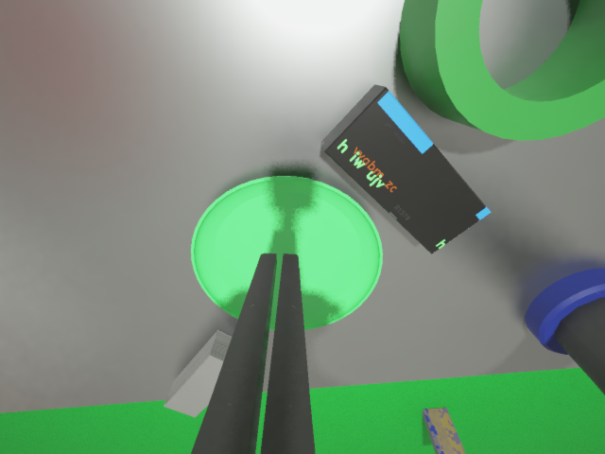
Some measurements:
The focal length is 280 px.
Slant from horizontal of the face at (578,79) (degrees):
90
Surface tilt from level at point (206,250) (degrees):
22
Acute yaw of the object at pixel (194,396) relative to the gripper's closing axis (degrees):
55
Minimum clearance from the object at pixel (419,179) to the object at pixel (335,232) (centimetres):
1.2
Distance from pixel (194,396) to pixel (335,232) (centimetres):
22.5
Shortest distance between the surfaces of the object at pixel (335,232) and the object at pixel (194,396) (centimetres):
3.7
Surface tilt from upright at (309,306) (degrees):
88
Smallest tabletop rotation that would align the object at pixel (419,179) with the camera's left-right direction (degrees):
43
